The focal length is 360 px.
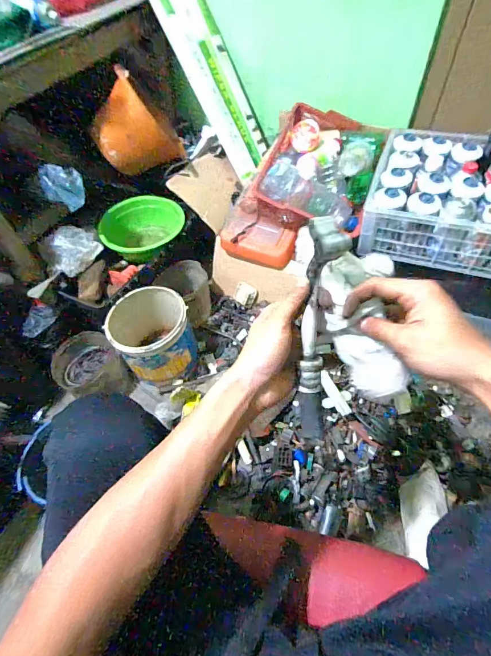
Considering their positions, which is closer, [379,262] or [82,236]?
[379,262]

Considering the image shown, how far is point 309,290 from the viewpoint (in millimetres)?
346

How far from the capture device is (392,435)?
0.753 meters

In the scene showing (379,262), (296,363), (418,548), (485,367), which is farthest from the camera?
(418,548)

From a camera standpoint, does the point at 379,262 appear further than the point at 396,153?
No

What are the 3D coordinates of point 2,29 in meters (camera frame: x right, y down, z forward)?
(-0.455, -0.558, 0.664)

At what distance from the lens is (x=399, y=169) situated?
77.6 cm

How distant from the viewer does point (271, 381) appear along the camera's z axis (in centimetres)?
33.8

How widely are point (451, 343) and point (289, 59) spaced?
3.151ft

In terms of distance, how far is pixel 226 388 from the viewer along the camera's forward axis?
12.94 inches

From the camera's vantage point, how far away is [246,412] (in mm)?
333

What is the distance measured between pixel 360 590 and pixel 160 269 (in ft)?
2.581

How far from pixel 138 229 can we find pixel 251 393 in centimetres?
83.3

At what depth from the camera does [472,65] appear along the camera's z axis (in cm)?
79.4

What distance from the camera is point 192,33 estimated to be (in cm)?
86.8

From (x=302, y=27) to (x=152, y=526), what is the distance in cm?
109.0

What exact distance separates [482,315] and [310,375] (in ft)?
2.501

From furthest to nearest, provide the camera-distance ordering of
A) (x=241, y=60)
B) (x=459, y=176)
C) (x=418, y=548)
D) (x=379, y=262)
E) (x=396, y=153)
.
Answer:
(x=241, y=60) > (x=396, y=153) > (x=459, y=176) > (x=418, y=548) > (x=379, y=262)

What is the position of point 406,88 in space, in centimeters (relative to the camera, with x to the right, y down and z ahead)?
(39.1, -58.0, 85.6)

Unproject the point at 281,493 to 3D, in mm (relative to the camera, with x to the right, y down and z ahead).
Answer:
(72, 333, 722)

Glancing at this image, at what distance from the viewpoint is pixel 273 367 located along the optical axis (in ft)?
1.100

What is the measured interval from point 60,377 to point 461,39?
1.176 meters

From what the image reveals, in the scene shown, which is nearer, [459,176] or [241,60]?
[459,176]
